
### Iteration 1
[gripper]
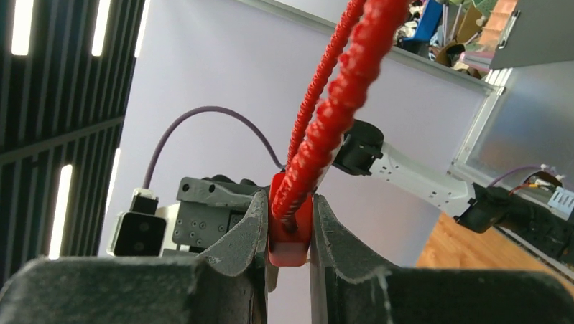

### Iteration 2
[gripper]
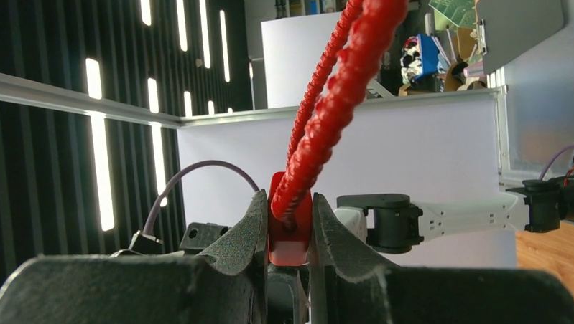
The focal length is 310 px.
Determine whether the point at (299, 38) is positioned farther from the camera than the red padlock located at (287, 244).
Yes
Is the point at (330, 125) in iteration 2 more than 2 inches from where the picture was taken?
Yes
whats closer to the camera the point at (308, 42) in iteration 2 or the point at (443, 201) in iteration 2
The point at (443, 201) in iteration 2
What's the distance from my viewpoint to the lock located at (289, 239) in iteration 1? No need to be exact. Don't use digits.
Four inches
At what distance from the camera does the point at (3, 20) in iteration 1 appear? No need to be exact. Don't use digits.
Sixty-seven inches
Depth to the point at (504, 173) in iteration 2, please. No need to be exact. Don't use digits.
Thirty-two inches
